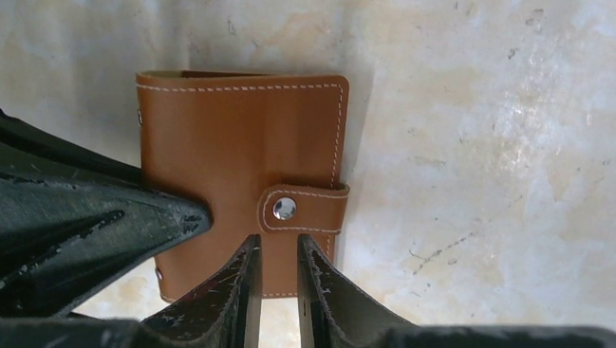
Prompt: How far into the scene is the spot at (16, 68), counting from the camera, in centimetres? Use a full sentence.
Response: The depth of the spot at (16, 68) is 19.8cm.

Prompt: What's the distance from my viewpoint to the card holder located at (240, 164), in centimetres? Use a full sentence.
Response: The card holder located at (240, 164) lies at roughly 16.0cm from the camera.

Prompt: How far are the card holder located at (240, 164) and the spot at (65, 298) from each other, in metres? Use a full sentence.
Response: Between the card holder located at (240, 164) and the spot at (65, 298), the distance is 0.081m.

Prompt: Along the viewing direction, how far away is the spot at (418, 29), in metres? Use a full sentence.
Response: In this image, the depth of the spot at (418, 29) is roughly 0.157m.

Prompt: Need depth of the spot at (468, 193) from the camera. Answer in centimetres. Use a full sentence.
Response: In camera coordinates, the spot at (468, 193) has a depth of 17.3cm.

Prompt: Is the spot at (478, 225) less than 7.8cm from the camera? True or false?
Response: False.

